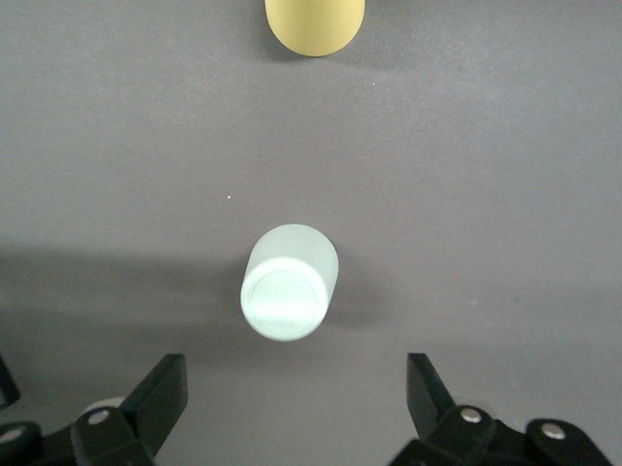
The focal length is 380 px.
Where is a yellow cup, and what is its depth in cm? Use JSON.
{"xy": [314, 28], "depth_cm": 25.2}
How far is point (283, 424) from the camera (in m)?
0.345
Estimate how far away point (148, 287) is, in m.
0.326
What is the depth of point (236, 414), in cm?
34.5
